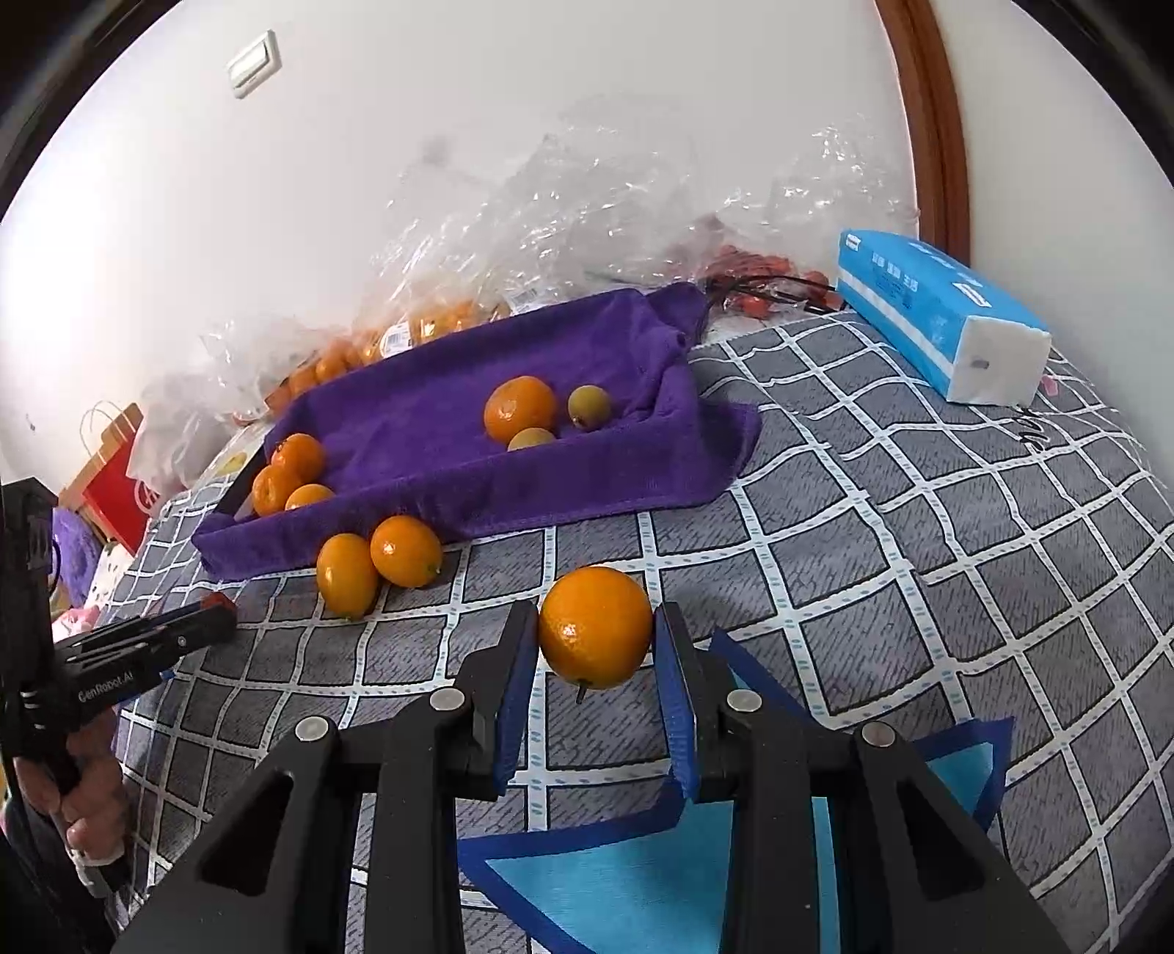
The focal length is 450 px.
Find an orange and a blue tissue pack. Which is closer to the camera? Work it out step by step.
Orange: pixel (595, 626), depth ~ 10.6 cm
Blue tissue pack: pixel (940, 316), depth ~ 17.4 cm
Compare the depths: 10.6 < 17.4
Closer: orange
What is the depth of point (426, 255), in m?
0.408
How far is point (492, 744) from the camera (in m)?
0.066
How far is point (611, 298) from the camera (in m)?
0.327
